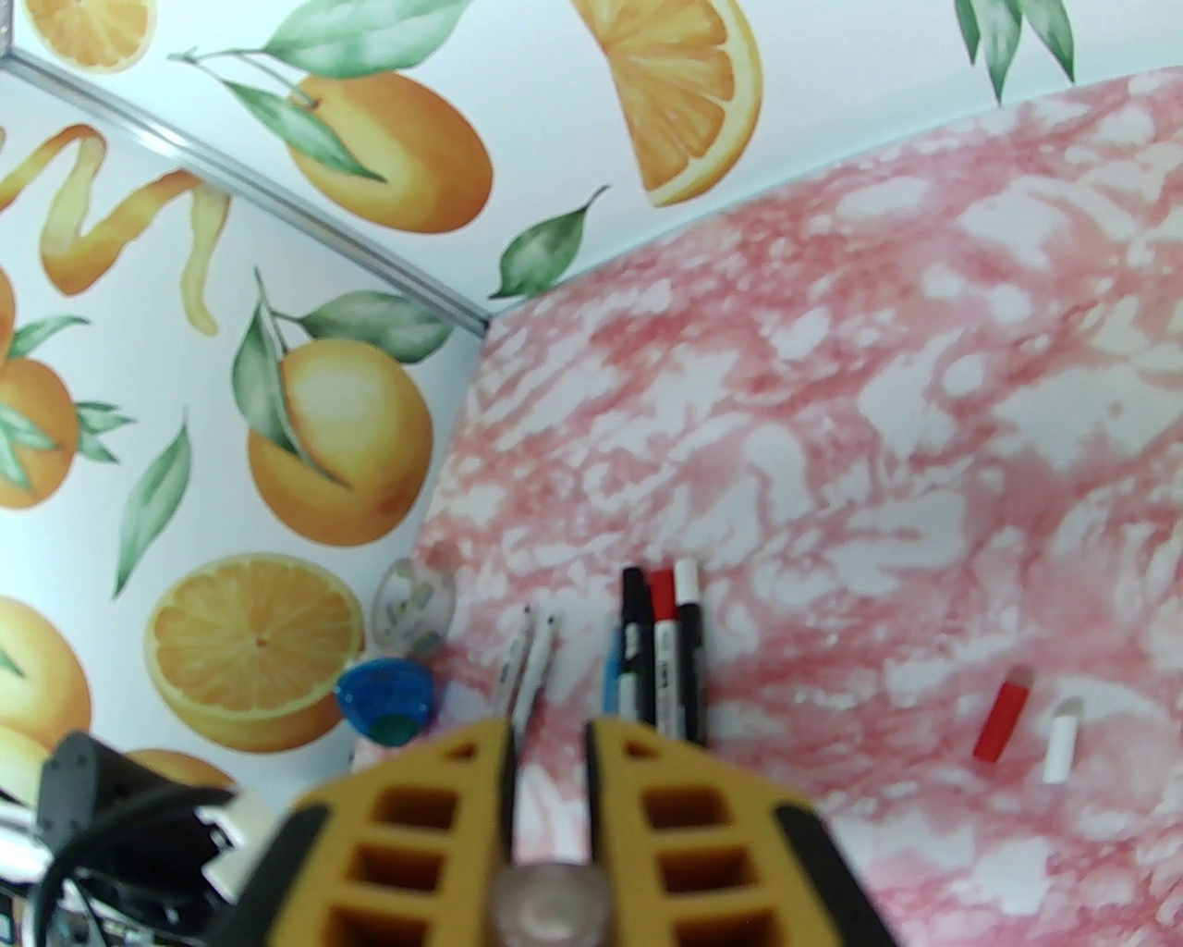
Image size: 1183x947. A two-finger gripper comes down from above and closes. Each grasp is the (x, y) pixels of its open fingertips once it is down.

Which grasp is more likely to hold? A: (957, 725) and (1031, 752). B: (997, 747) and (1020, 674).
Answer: A

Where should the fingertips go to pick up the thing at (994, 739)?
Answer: [[970, 710], [1034, 734]]

